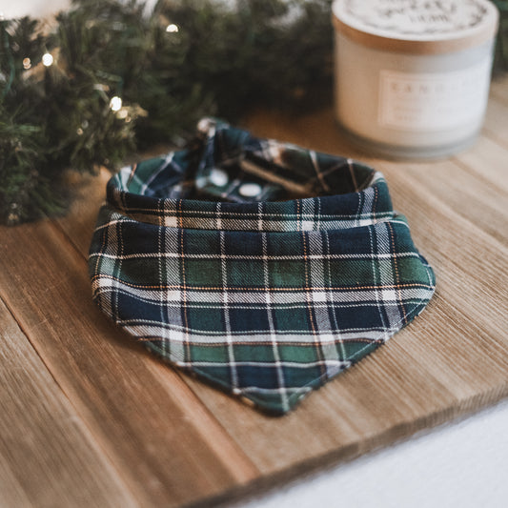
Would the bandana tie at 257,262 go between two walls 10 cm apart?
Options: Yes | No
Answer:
No
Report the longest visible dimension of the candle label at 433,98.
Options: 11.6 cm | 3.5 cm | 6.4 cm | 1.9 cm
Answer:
6.4 cm
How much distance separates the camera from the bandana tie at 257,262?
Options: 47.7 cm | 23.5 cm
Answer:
47.7 cm
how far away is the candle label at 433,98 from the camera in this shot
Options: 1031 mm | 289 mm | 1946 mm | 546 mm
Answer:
546 mm
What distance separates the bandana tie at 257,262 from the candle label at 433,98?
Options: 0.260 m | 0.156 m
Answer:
0.156 m
